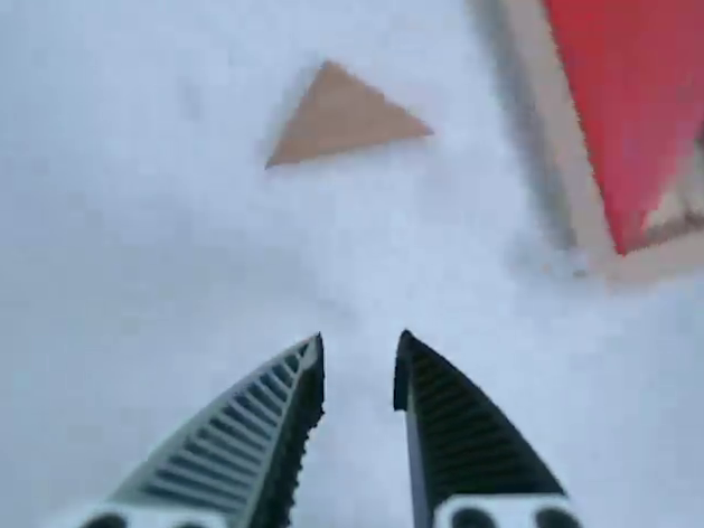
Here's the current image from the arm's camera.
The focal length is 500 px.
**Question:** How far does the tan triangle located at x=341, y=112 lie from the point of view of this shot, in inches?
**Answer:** Roughly 5.4 inches

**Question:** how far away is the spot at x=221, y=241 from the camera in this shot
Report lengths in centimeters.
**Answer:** Roughly 16.0 centimeters

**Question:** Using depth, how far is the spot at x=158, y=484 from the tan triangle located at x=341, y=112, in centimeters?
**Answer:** Roughly 10.0 centimeters

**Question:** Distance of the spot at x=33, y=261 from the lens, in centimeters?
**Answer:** Roughly 16.8 centimeters

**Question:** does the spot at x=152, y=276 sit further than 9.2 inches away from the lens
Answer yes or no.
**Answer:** No

